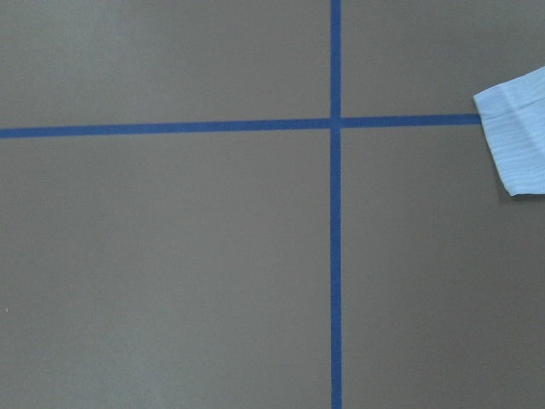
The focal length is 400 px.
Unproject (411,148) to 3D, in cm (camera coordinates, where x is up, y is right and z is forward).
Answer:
(5.5, 13.2, 37.7)

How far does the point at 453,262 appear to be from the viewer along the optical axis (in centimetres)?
37.3

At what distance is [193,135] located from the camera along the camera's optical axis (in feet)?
1.302

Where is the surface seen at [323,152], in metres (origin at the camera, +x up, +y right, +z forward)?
(0.052, 0.049, 0.385)

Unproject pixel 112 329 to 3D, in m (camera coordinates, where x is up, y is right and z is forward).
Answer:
(-0.125, -0.164, 0.404)

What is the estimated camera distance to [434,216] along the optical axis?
1.229ft

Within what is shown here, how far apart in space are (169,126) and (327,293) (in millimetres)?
228

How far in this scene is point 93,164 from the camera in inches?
16.01

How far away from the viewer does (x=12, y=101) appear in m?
0.415

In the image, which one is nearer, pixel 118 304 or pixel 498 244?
pixel 498 244

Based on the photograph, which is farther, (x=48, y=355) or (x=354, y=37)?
(x=48, y=355)

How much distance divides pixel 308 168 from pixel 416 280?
0.487ft

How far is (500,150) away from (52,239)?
1.480 feet

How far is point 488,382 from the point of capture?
0.370 meters

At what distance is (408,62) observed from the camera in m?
0.377

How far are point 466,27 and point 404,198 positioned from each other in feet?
0.561

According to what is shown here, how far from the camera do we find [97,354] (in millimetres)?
406

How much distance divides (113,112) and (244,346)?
27.1cm

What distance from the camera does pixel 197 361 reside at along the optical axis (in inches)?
15.58

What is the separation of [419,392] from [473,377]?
2.06 inches
